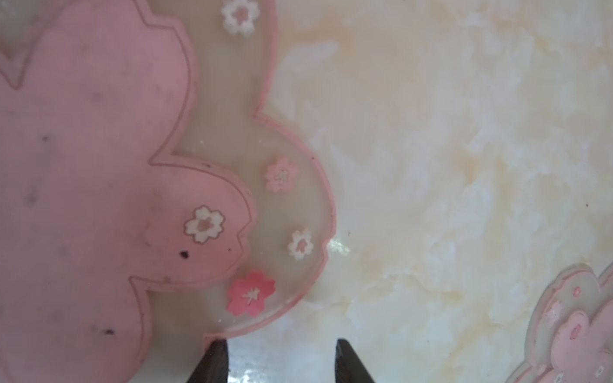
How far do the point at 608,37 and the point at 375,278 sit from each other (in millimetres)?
158

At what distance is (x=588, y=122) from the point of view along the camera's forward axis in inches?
6.39

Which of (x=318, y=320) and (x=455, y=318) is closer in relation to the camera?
(x=318, y=320)

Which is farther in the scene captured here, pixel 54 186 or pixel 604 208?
pixel 604 208

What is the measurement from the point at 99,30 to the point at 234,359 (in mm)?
99

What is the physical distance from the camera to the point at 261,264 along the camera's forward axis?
0.10 meters

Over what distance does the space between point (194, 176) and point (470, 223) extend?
0.12 metres

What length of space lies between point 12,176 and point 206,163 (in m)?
0.04

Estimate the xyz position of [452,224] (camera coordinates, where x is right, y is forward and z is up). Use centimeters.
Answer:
(6.2, 13.3, -1.3)

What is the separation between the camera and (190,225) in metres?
0.08

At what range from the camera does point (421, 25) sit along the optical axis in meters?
0.10

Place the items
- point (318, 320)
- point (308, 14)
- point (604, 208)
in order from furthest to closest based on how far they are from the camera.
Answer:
point (604, 208)
point (318, 320)
point (308, 14)

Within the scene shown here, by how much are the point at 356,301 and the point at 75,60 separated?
0.374ft

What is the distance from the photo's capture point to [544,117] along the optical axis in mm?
145

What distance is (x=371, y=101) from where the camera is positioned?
0.333ft

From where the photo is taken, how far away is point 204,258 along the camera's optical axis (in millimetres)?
86

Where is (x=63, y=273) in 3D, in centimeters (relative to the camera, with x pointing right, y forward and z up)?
(-6.3, 7.0, -2.0)

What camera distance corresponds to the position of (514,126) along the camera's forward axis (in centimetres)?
13.7

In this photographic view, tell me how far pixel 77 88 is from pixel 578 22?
0.20 meters

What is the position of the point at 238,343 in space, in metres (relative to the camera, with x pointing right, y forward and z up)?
(-0.024, 0.099, -0.048)

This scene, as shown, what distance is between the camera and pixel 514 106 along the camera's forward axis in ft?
0.44

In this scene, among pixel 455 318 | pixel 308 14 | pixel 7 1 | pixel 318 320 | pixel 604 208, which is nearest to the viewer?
pixel 7 1

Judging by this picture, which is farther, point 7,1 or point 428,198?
point 428,198
